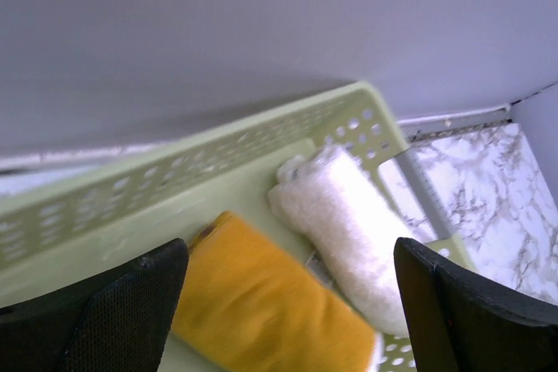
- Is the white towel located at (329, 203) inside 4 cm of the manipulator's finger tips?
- no
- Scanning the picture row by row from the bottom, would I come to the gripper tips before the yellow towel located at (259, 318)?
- no
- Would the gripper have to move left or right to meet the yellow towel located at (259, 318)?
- left
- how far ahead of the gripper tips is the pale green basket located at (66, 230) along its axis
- around 1.8 cm
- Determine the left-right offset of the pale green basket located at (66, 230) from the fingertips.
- 10.9 cm left
